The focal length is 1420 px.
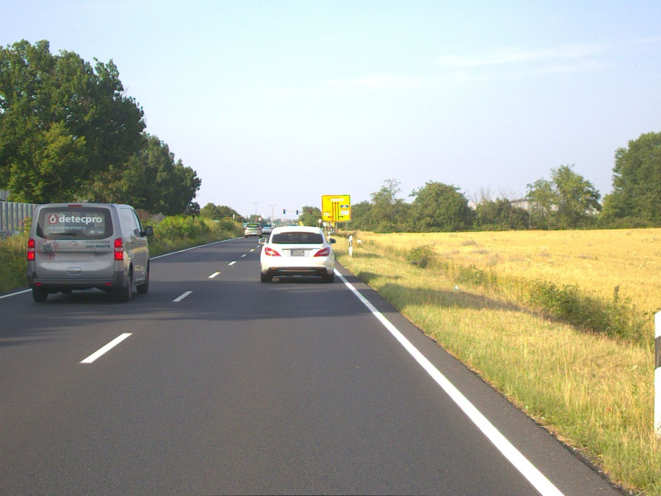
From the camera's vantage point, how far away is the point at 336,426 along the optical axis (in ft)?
34.3

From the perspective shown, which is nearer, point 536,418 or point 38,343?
point 536,418

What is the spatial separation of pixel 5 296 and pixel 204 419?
17.7 metres

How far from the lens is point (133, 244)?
25.6 m

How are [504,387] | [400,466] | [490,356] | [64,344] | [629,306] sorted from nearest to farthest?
[400,466], [504,387], [490,356], [64,344], [629,306]

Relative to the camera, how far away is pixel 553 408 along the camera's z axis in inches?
447

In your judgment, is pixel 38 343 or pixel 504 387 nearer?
pixel 504 387

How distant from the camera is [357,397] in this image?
40.5 ft

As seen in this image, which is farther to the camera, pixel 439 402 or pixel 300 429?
pixel 439 402

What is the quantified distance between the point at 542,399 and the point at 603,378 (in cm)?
238

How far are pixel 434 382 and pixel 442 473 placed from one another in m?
4.99

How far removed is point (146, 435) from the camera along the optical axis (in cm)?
1008

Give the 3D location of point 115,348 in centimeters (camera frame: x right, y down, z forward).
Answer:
(-254, 118, 1670)

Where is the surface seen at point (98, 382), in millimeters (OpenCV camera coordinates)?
(-2173, 1259, 13245)

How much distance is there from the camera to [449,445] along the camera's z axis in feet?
32.0

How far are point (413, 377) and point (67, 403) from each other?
12.1 feet

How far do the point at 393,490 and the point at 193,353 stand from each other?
8453 mm

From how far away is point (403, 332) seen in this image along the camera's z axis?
1924 cm

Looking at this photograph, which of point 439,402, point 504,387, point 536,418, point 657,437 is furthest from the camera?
point 504,387

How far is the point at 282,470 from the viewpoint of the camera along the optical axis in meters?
8.70

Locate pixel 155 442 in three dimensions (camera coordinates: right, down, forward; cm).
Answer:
(-120, 133, 968)

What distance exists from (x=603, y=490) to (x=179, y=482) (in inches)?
96.1

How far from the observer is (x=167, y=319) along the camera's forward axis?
70.9ft
